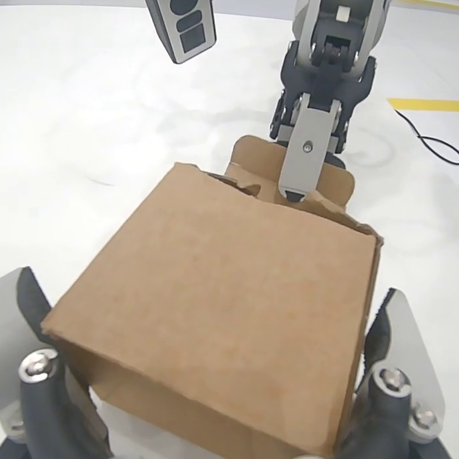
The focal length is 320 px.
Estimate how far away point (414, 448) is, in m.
0.078
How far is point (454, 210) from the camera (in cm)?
25.9
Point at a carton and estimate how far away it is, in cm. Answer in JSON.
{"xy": [221, 319], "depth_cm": 8.9}
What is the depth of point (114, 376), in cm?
8.8
